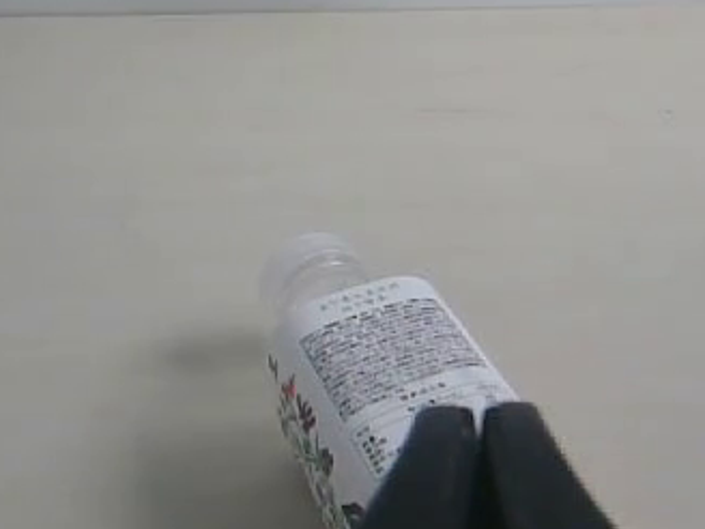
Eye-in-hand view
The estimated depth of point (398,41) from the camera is 25.6 inches.
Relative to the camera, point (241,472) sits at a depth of 14.9 inches.
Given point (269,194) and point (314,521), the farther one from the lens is point (269,194).
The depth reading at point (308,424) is 12.6 inches.
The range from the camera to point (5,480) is 15.2 inches.
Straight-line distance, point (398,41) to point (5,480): 14.5 inches.
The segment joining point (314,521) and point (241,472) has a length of 1.4 inches.
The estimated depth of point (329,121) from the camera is 22.6 inches.
